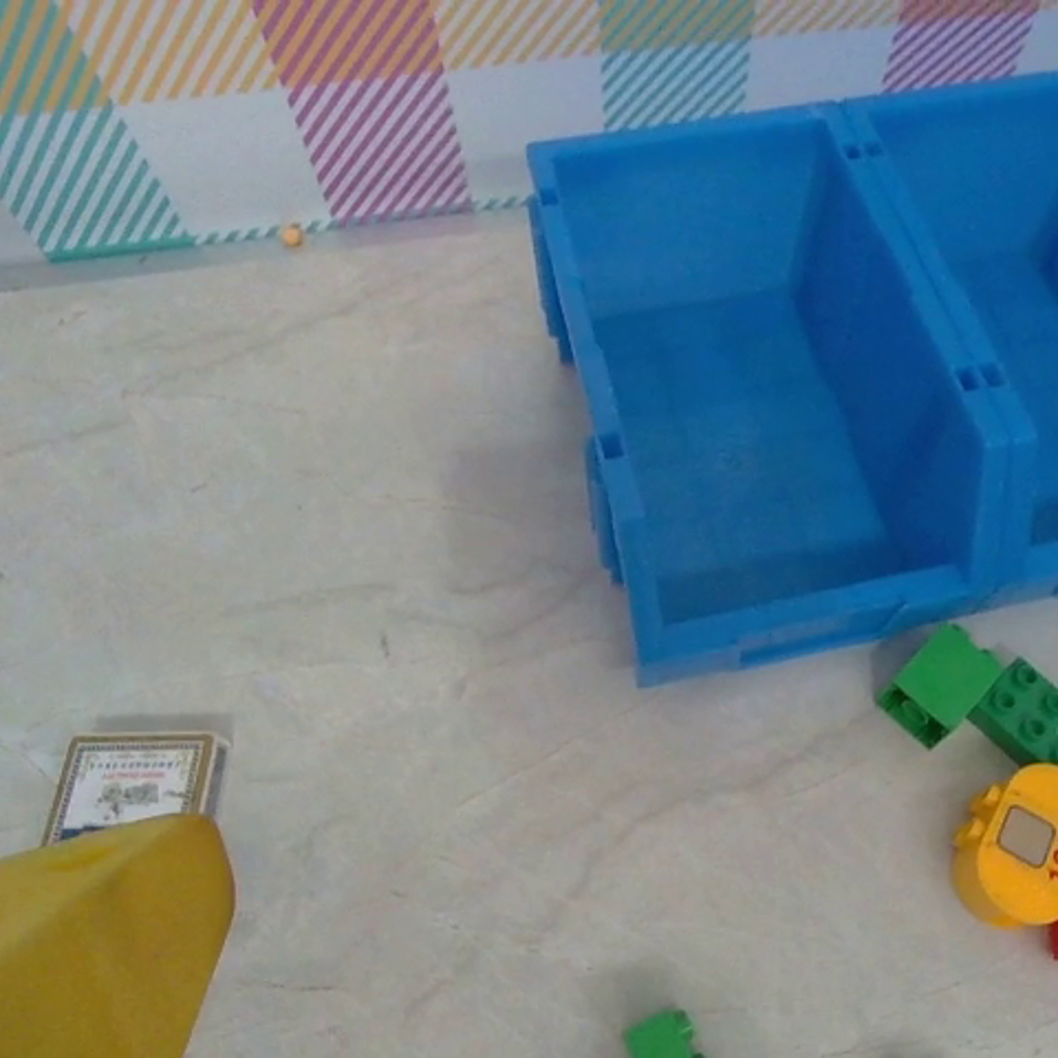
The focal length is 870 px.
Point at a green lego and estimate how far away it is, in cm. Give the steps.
Pixel: (944, 677)
Edges: (902, 727), (975, 646)
Span in the image = √((975 - 902)² + (727 - 646)²) = 109 px
Physical span ≈ 4.8 cm
Depth = focal length · physical span / span in the image = 870 · 4.8 / 109 = 38.3 cm
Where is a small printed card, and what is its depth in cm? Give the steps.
Pixel: (137, 785)
Edges: (58, 789), (217, 784)
Span in the image = √((217 - 58)² + (789 - 784)²) = 159 px
Physical span ≈ 6.3 cm
Depth = focal length · physical span / span in the image = 870 · 6.3 / 159 = 34.5 cm
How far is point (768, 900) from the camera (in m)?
0.351
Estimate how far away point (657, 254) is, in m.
0.453
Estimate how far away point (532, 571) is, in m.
0.418
